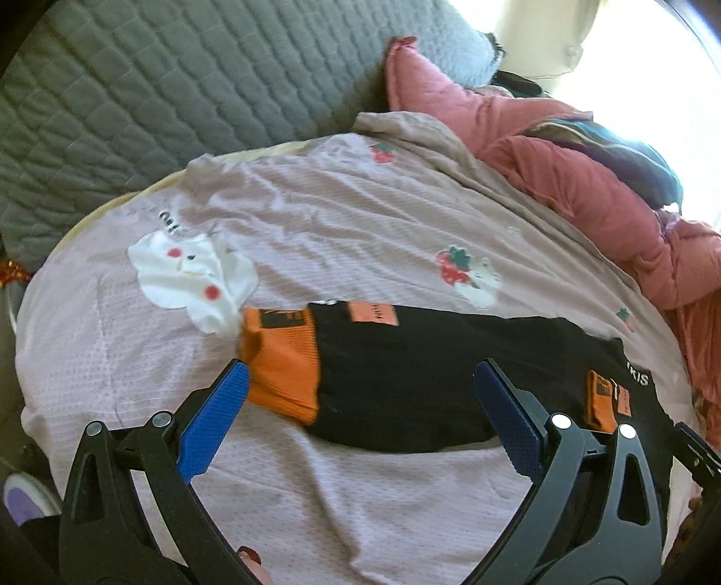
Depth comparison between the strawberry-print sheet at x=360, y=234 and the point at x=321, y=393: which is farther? strawberry-print sheet at x=360, y=234
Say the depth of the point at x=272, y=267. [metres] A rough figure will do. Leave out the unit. 0.23
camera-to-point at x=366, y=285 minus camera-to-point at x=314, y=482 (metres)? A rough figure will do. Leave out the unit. 0.13
